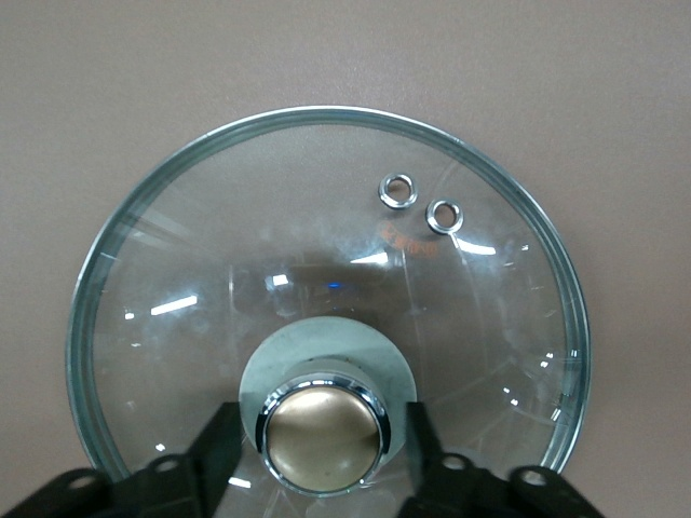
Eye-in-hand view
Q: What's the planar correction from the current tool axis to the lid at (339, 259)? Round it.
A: The alignment correction needed for the lid at (339, 259) in the end effector's frame is 1 cm right and 6 cm up.
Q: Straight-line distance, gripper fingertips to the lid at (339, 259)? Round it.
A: The fingertips are 7 cm from the lid at (339, 259).
